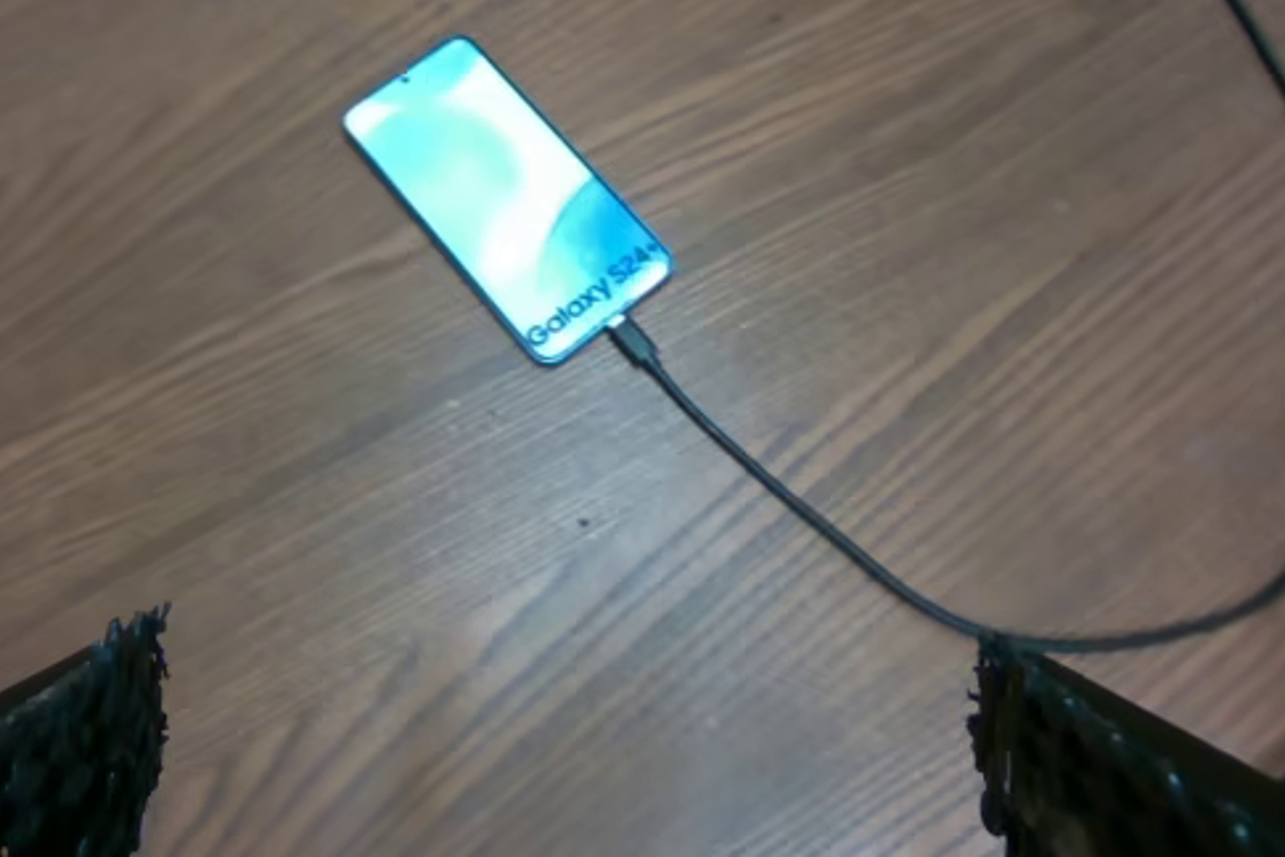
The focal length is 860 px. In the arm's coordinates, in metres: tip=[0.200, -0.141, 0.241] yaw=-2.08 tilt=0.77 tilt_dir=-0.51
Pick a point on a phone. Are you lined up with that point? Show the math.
Phone: at (561, 260)
Going straight down, the gripper lands at: (572, 669)
Offset right in the image ≈ -0.007 m
Offset up in the image ≈ 0.168 m
Image right, in the arm's axes = (cos(yaw), sin(yaw)) = (cos(-2.08), sin(-2.08)) = (-0.487, -0.873)
Image up, in the arm's axes = (-sin(yaw), cos(yaw)) = (0.873, -0.487)
Move = offset right × image right + offset up × image up = -0.007 × (-0.487, -0.873) + 0.168 × (0.873, -0.487) = (0.150, -0.076) m
New position = tip + move = (0.200, -0.141) + (0.150, -0.076) = (0.350, -0.217) m
Distance to move = √(0.150² + (-0.076)²) = 0.168 m
Lined up (within 0.02 m)? 0.168 ≥ 0.02, so no
